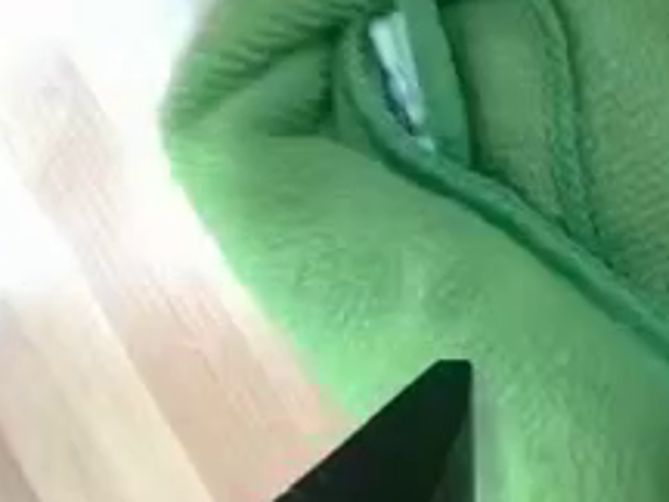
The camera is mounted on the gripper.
Operator: Taking 55 centimetres as the threshold, is the point at x=298, y=422 beyond it from the camera? Write 1 for yes and 0 for no.
Robot: 0
Operator: At what distance from the camera does the point at x=500, y=140 appear? Tell me briefly.
Robot: Estimated at 15.8 centimetres.
Operator: depth of the point at x=20, y=466
Tell me briefly.
Robot: Looks like 36.5 centimetres.
Operator: Can you tell how far the point at x=466, y=23 is from the camera? Tell me briefly.
Robot: About 16.1 centimetres.
Operator: What depth would a depth sensor at the camera report for the point at x=336, y=500? Tell me briefly.
Robot: Looks like 7.2 centimetres.
Operator: Guess how far the point at x=336, y=233 is from the lens. Tell me briefly.
Robot: About 15.0 centimetres from the camera.
